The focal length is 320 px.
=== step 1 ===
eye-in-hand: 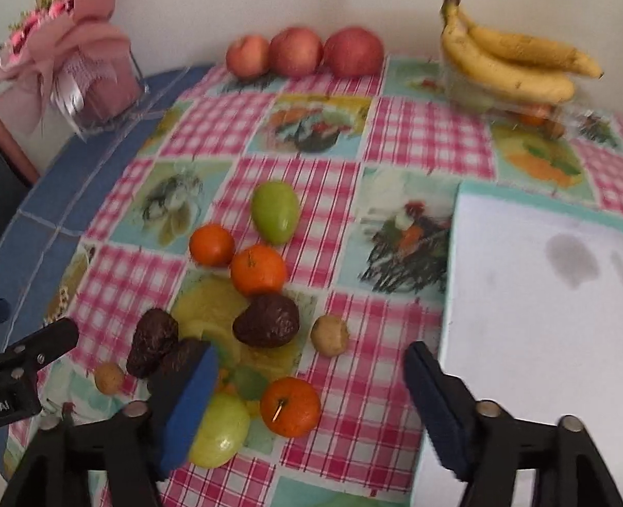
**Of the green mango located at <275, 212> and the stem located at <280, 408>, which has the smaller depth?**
The stem.

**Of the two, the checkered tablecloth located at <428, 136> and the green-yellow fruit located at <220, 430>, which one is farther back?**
The checkered tablecloth.

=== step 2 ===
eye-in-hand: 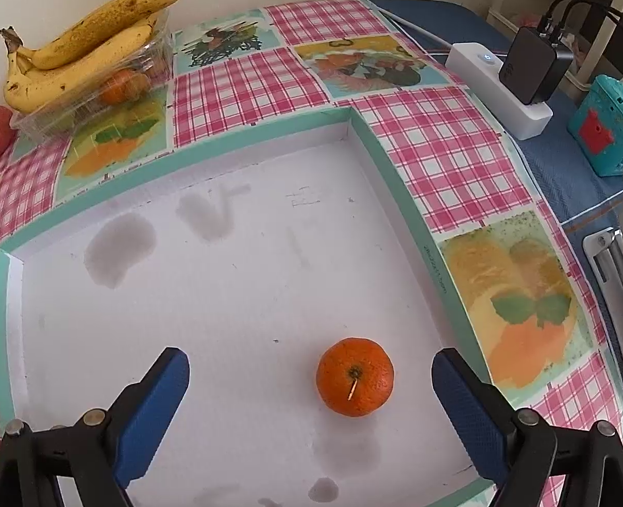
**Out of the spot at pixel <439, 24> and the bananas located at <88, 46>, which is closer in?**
The bananas located at <88, 46>.

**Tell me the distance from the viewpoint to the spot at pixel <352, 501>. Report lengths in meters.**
0.126 metres.

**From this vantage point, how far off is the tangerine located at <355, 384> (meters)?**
0.125 metres.

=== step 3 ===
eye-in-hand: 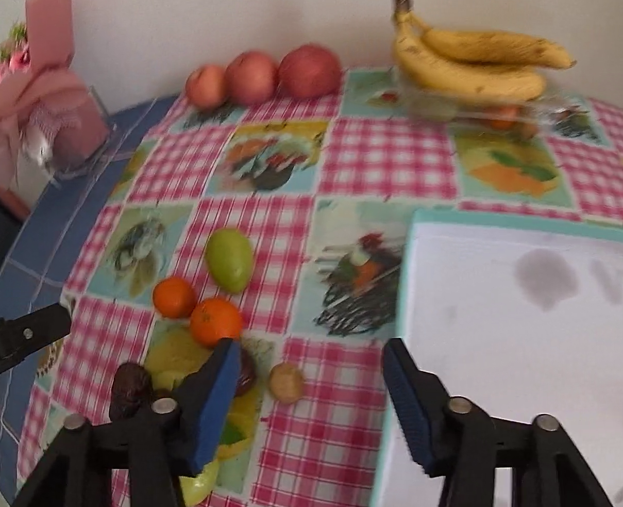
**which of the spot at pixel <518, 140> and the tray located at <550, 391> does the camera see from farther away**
The spot at pixel <518, 140>.

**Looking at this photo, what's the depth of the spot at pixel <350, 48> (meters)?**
0.374 metres.

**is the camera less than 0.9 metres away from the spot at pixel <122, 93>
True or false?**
True.

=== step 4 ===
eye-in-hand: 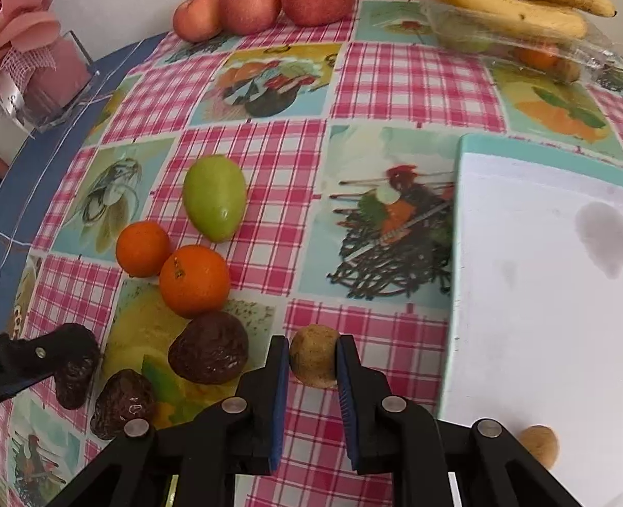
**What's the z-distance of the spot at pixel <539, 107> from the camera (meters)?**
0.177 metres.

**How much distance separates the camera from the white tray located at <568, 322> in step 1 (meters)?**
0.169 metres.

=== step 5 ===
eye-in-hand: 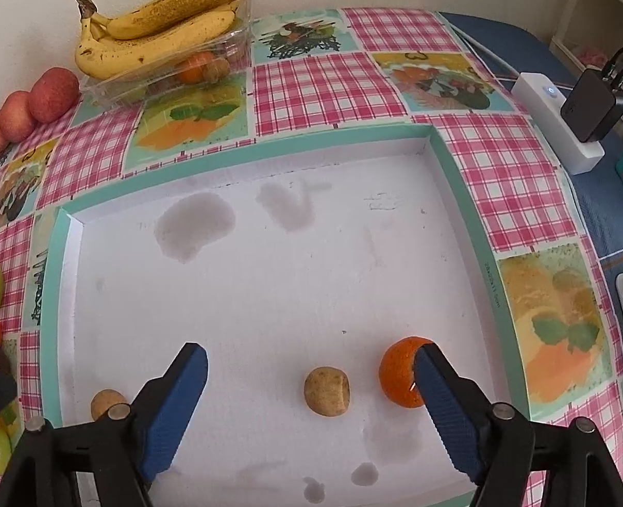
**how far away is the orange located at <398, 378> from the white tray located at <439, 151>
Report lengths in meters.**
0.147 metres.

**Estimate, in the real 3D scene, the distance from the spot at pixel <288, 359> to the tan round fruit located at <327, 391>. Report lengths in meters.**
0.035 metres.

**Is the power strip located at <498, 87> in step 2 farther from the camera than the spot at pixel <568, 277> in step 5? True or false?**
True.

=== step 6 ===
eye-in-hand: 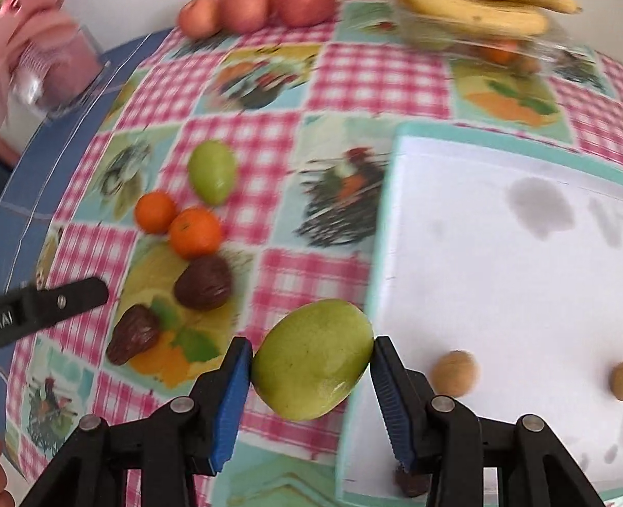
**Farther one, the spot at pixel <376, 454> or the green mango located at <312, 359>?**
The spot at pixel <376, 454>.

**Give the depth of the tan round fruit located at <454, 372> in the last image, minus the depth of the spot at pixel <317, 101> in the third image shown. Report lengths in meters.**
-0.226 metres.

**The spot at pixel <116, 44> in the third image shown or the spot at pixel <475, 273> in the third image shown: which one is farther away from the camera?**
The spot at pixel <116, 44> in the third image shown.

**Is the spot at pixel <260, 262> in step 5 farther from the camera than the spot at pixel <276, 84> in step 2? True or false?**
False.

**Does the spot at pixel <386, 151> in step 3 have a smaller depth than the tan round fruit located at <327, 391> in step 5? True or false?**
False.

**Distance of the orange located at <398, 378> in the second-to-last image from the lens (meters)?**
0.140 metres.

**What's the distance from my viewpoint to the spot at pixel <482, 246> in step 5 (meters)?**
0.166 metres.

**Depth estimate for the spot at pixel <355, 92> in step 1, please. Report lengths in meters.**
0.349 metres.

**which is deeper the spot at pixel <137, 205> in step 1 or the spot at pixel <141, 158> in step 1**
The spot at pixel <141, 158> in step 1.

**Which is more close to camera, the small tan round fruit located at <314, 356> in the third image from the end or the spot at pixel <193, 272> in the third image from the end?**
The small tan round fruit located at <314, 356> in the third image from the end.

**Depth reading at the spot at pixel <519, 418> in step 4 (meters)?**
0.111 metres.

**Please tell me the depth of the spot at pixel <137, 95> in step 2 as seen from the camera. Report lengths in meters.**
0.244 metres.

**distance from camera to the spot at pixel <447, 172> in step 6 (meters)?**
0.205 metres.

